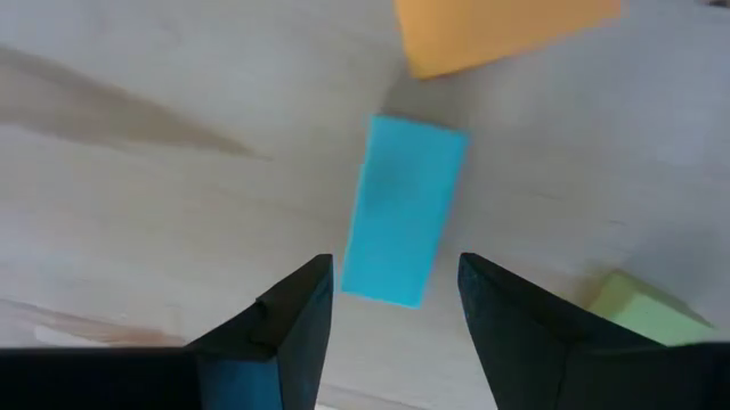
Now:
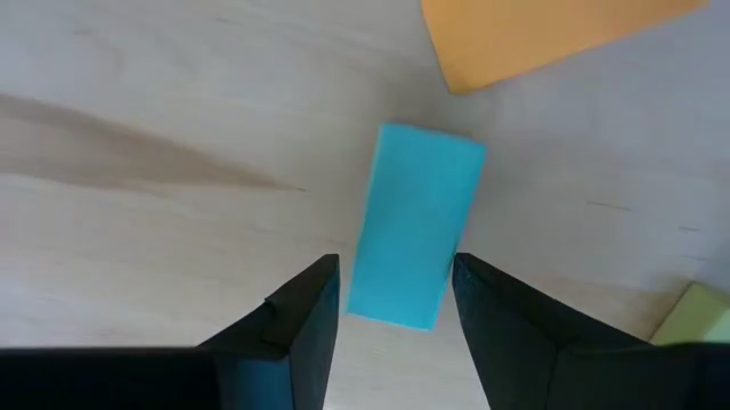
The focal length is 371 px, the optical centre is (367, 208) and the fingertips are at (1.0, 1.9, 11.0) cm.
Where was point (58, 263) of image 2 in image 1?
[38, 214]
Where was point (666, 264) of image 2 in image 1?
[595, 252]
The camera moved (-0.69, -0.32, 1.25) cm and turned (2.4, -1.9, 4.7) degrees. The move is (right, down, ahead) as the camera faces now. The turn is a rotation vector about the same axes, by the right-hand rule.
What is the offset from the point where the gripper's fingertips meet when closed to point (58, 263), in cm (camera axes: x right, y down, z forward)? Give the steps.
In image 1: (38, 214)
Lens distortion: small, but the parallax is too slight for a reliable depth
Depth by eye ≈ 14.9 cm
Right of the camera ≈ -12.6 cm
Down from the camera ≈ 2.3 cm
From the fingertips = (right, down, depth) - fingertips = (-12.6, 2.3, 14.9) - (1.0, 1.9, 11.0) = (-13.6, 0.4, 3.9) cm
If I closed now, would that point be between the fingertips? no
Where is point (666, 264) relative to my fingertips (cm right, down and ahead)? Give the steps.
In image 1: (595, 252)
Lens distortion: small
Corrected for the turn = (595, 252) rotated by (-2.4, 1.9, -4.7) degrees = (617, 249)
Disparity in x = 617 - 666 = -49 px
Pixels from centre = 617 - 367 = 250 px
Depth = (focal length * move right - pixels from centre * move ahead) / disparity = (371 * (-0.69) - 250 * 1.25) / (-49) = (-255.99 - 312.5) / (-49) = -568.49 / (-49) = 11.6 cm
Right of the camera ≈ 9.5 cm
Down from the camera ≈ 1.8 cm
From the fingertips = (right, down, depth) - fingertips = (9.5, 1.8, 11.6) - (1.0, 1.9, 11.0) = (8.5, -0.1, 0.6) cm
If I closed now, would that point be between the fingertips? no
